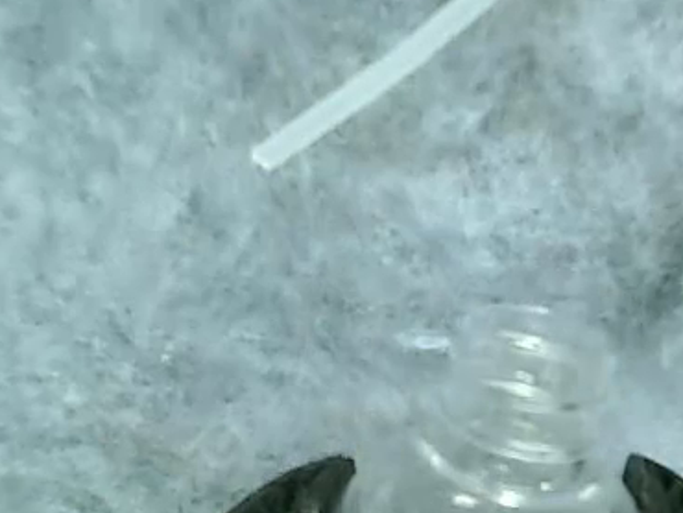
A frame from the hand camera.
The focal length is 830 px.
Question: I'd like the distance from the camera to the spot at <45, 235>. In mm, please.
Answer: 120 mm.

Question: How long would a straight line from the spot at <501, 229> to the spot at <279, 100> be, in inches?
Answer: 1.3 in.

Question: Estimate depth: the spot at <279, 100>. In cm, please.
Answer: 11.1 cm.

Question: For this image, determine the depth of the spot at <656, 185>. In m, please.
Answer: 0.107 m.

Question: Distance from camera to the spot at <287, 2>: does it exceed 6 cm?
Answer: Yes.

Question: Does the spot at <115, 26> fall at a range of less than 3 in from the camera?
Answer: No.

